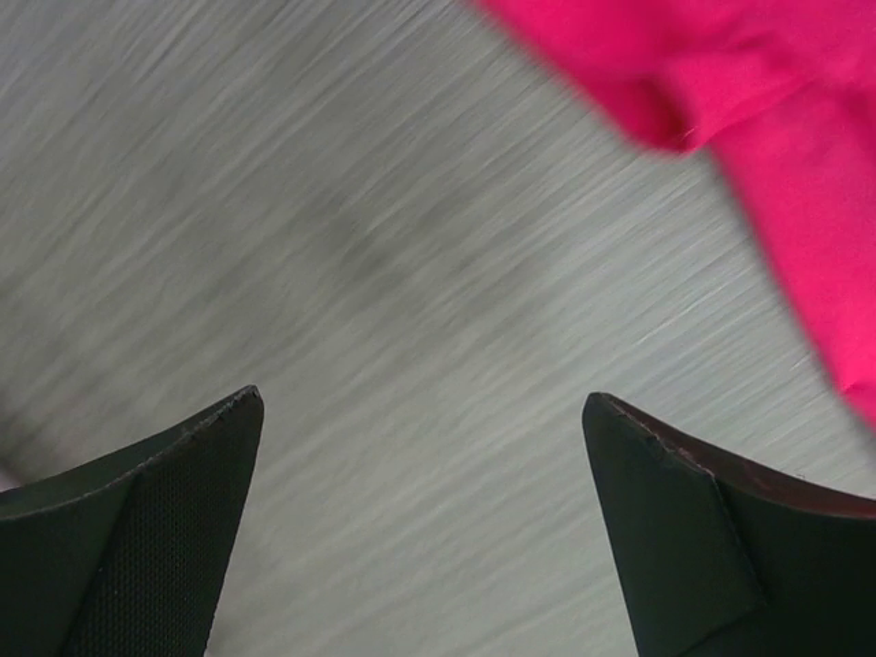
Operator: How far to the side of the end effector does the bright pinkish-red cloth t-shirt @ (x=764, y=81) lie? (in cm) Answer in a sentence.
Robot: Compared with the fingertips, the bright pinkish-red cloth t-shirt @ (x=764, y=81) sits off to the side by 12.1 cm right.
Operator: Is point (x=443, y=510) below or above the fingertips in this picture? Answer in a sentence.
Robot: In the picture, point (x=443, y=510) is below the fingertips.
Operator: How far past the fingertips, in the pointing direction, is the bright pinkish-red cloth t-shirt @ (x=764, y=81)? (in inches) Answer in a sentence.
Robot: The forward offset of the bright pinkish-red cloth t-shirt @ (x=764, y=81) from the gripper's fingertips along the gripper's pointing direction is 4.2 in.
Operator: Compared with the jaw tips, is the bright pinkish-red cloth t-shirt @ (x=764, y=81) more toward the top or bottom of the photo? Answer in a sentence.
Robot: The bright pinkish-red cloth t-shirt @ (x=764, y=81) is closer to the top edge than the jaw tips.
